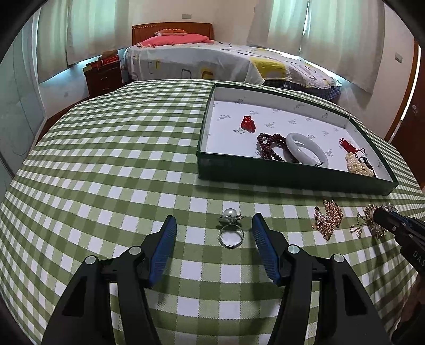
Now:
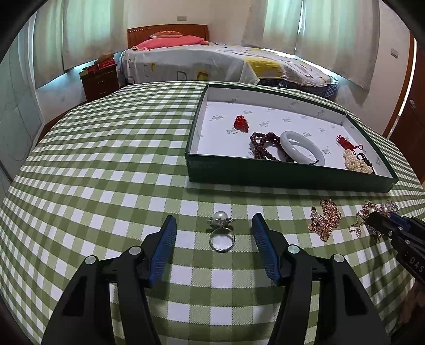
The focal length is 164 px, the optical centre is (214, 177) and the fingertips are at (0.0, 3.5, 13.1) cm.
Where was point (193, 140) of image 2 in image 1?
[203, 139]
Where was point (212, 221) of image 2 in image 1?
[223, 218]
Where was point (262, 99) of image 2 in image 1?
[267, 100]
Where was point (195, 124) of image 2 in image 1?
[205, 123]
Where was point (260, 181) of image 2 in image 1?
[267, 181]
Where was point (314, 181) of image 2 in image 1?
[318, 182]
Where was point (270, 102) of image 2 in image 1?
[276, 103]
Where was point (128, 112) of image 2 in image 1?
[135, 109]
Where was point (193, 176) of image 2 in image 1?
[203, 174]
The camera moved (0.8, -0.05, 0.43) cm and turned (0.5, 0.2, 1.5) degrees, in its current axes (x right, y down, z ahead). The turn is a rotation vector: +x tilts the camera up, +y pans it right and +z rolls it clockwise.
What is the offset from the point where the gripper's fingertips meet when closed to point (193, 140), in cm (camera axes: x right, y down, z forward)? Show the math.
Same point in image 1: (203, 139)
Lens distortion: small
Without the rotation = (203, 139) rotated by (-0.5, -0.2, -1.5) degrees = (201, 141)
Parallax in x = 201 − 193 = 8 px, too small to triangulate
Depth ≈ 16.0 cm
Right of the camera = (x − centre x) × depth ÷ focal length = (193 − 214) × 16.0 ÷ 164 = -2.0 cm
Down from the camera = (y − centre y) × depth ÷ focal length = (140 − 177) × 16.0 ÷ 164 = -3.6 cm
Offset = (right, down, depth) − fingertips = (-2.0, -3.6, 16.0) − (0.0, 3.5, 13.1) = (-2.0, -7.1, 2.9) cm
Between the fingers? no
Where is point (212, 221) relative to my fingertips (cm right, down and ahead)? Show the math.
Same point in image 1: (223, 218)
Lens distortion: too large to triangulate
Depth ≈ 12.5 cm
Right of the camera ≈ -0.2 cm
Down from the camera ≈ 3.5 cm
Offset = (right, down, depth) − fingertips = (-0.2, 3.5, 12.5) − (0.0, 3.5, 13.1) = (-0.2, 0.0, -0.6) cm
Between the fingers? yes
